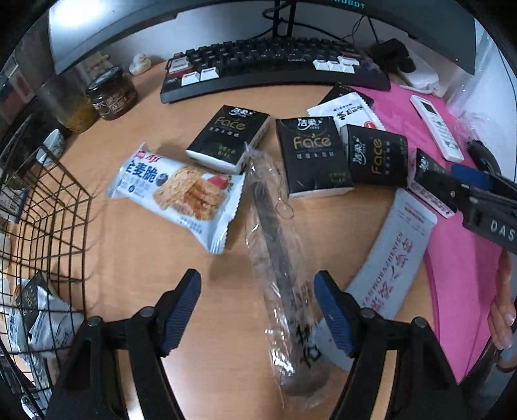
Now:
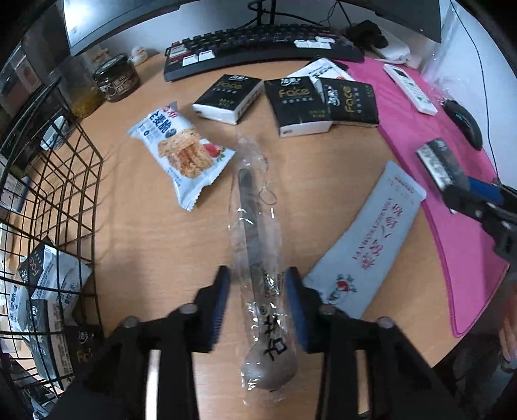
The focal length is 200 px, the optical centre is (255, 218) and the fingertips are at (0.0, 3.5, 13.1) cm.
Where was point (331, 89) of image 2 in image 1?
[359, 143]
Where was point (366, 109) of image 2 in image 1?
[396, 170]
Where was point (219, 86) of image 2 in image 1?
[218, 124]
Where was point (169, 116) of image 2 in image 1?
[150, 161]
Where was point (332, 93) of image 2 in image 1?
[359, 148]
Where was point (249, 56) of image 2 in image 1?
[261, 77]
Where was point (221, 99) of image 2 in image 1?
[220, 146]
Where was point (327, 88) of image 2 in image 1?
[354, 140]
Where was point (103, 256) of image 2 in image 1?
[94, 307]
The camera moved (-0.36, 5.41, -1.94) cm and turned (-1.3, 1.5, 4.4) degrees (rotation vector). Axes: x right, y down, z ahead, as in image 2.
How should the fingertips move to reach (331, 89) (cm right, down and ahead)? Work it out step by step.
In image 1: (359, 143)
Lens distortion: too large to triangulate
Depth ≈ 15.4 cm
Right of the camera ≈ 7.4 cm
Down from the camera ≈ -12.6 cm
Offset = (right, down, depth) − fingertips = (7.4, -12.6, 15.4) − (0.0, 3.5, 13.1) = (7.4, -16.1, 2.3) cm
Is that point where the fingertips would close? no
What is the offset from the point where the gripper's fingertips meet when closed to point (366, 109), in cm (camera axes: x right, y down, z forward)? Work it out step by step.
In image 1: (396, 170)
Lens distortion: too large to triangulate
Depth ≈ 15.4 cm
Right of the camera ≈ 11.0 cm
Down from the camera ≈ -11.0 cm
Offset = (right, down, depth) − fingertips = (11.0, -11.0, 15.4) − (0.0, 3.5, 13.1) = (11.0, -14.5, 2.3) cm
Is that point where the fingertips would close? no
